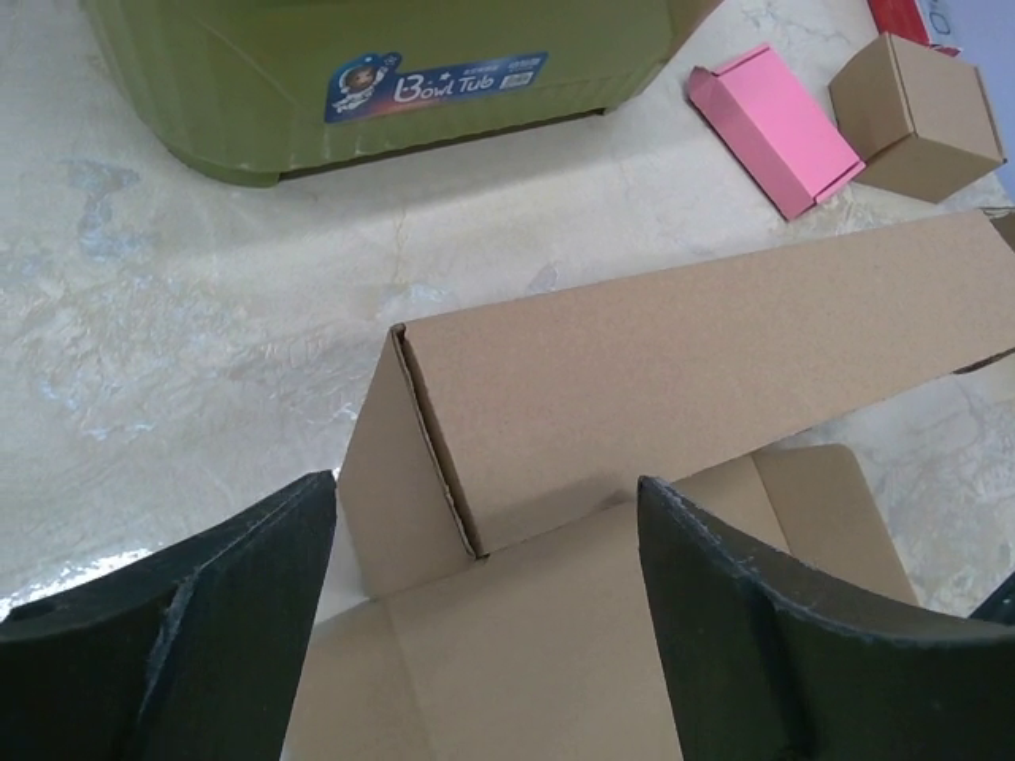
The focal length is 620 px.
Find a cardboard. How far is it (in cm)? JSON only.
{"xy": [516, 419], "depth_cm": 15.4}
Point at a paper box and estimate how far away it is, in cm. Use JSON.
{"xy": [928, 30], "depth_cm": 57.2}
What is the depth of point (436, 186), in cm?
37.8
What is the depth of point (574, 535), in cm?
34.2
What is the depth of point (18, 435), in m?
0.266
